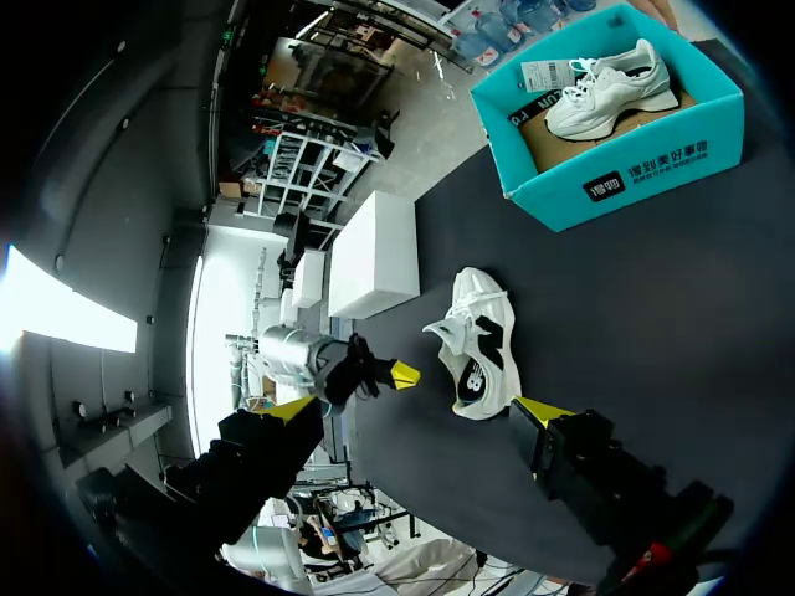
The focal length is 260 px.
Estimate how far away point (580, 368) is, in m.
0.34
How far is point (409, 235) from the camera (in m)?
0.73
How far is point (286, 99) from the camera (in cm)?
210.8
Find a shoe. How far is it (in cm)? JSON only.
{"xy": [476, 328], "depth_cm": 42.9}
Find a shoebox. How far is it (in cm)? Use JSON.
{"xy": [567, 183], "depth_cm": 26.2}
